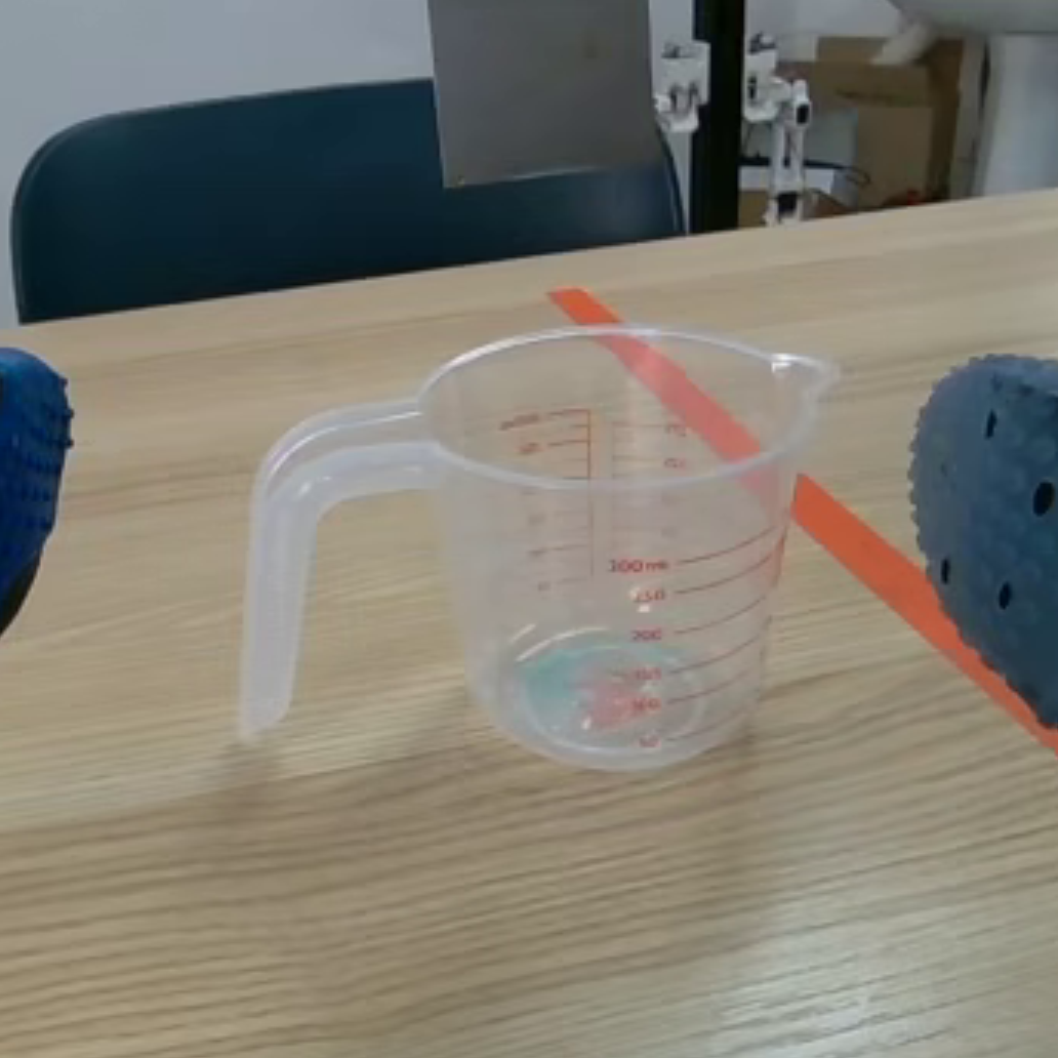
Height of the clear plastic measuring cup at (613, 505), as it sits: 8.7 cm
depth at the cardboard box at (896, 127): 226.7 cm
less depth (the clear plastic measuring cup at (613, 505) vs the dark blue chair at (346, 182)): The clear plastic measuring cup
